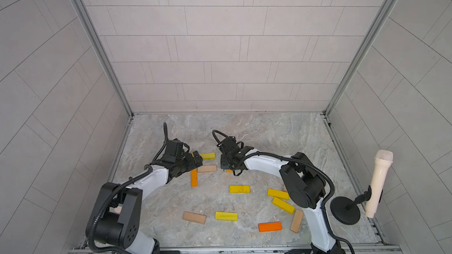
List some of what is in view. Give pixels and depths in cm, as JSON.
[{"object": "tan block", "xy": [192, 217], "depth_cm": 84.5}, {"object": "tan block", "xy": [297, 220], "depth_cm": 83.6}, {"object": "orange block", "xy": [262, 227], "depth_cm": 82.5}, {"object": "yellow block", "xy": [232, 216], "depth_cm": 84.8}]
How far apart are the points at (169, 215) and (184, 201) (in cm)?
7.8
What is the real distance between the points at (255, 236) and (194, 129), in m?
0.608
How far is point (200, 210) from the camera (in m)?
0.868
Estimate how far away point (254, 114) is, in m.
1.233
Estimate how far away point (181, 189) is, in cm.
93.2
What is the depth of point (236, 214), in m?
0.844
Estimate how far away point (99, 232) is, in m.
0.436
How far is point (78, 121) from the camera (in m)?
0.824
